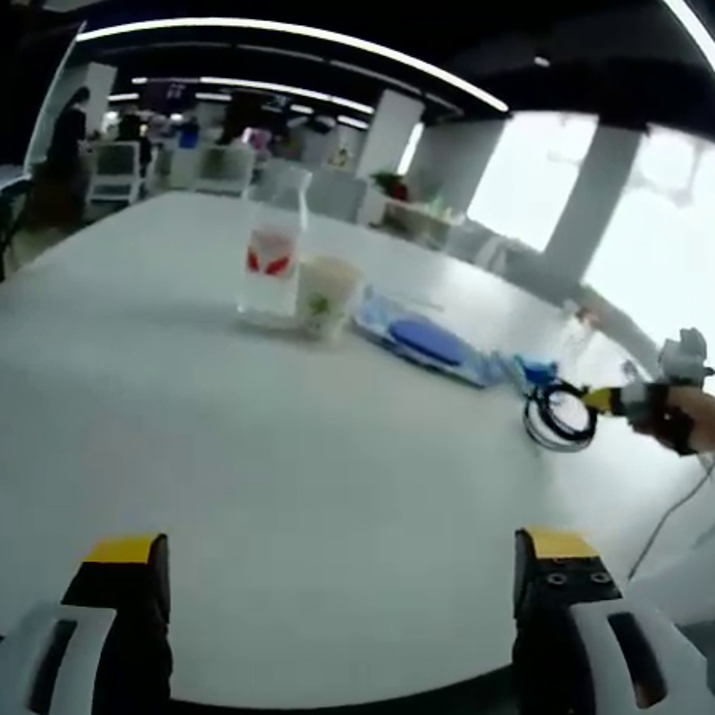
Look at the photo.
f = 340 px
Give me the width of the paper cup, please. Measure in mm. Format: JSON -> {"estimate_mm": 65}
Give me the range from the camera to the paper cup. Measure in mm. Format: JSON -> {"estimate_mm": 334}
